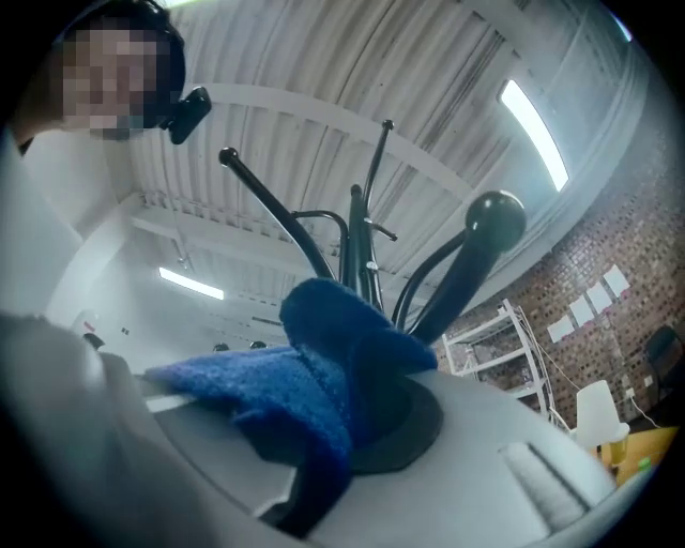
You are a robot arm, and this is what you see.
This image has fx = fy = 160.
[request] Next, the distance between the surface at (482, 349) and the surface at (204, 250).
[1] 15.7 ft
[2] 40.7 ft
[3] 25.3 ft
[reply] [1]
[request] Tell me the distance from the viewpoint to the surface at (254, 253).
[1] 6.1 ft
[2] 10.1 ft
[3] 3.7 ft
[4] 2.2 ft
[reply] [1]
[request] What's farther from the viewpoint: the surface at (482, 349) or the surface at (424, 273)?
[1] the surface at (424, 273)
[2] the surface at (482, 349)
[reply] [2]
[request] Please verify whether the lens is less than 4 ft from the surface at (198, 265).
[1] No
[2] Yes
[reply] [1]
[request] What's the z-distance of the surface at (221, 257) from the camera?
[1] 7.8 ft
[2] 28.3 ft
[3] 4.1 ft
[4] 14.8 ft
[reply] [1]
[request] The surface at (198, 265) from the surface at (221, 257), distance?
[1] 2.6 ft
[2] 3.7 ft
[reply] [1]
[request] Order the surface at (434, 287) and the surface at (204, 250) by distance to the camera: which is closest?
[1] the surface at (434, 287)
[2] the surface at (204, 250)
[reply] [2]
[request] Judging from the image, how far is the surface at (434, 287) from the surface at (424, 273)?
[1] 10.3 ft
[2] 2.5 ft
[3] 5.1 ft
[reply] [1]
